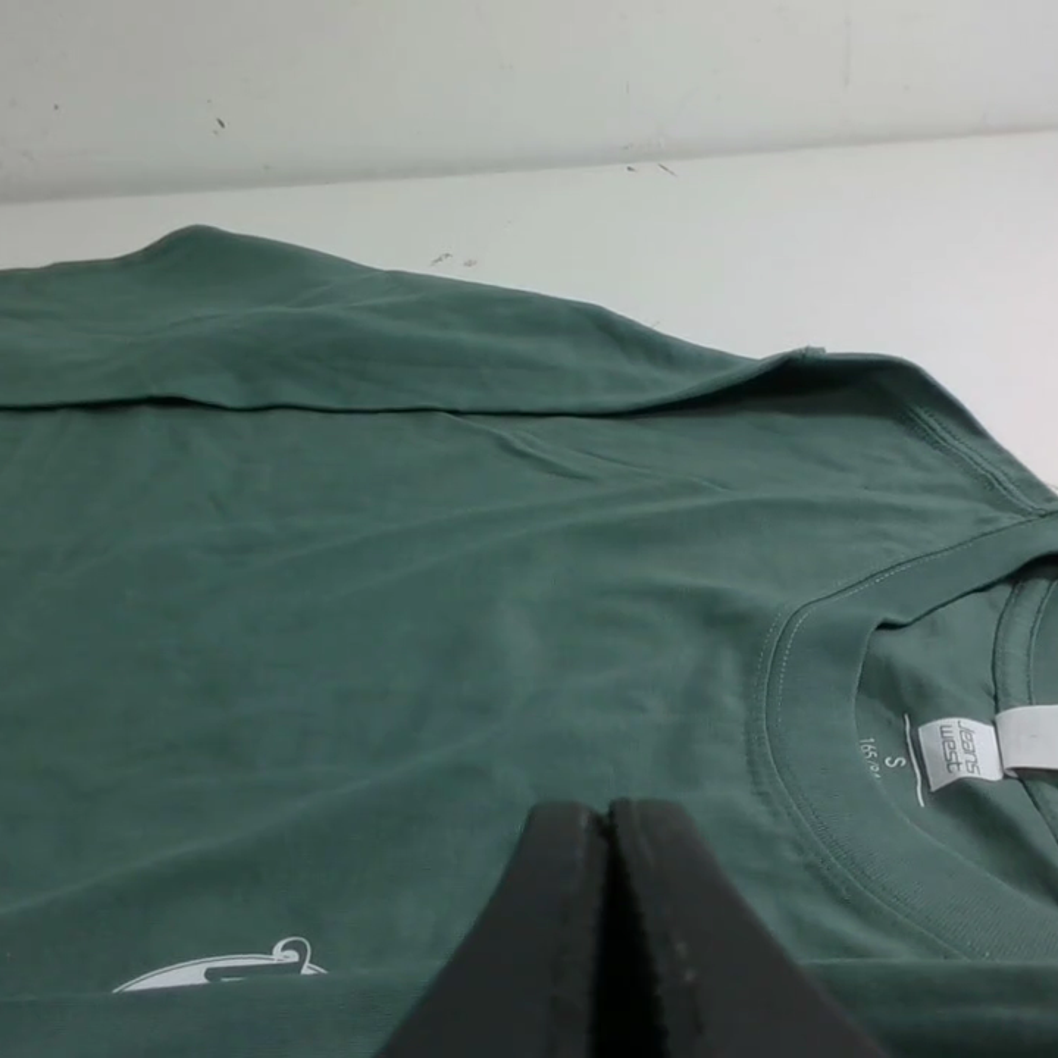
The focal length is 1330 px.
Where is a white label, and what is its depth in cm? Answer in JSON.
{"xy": [957, 739], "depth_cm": 31.1}
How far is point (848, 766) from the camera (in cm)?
31.2
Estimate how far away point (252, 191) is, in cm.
73.4
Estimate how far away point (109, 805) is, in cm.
32.5
